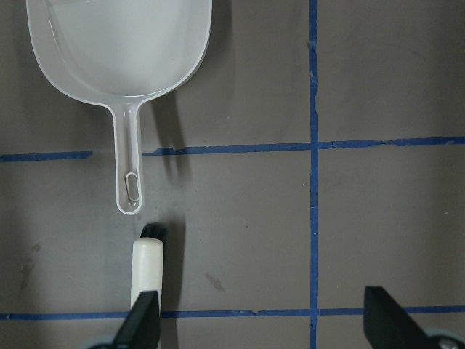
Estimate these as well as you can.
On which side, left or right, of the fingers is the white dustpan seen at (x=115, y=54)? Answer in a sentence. The answer is left.
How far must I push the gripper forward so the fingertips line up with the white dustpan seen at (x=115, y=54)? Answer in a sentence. I'd say 0.320 meters.
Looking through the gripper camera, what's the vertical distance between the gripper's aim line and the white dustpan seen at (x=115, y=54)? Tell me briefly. Just 0.186 meters up.
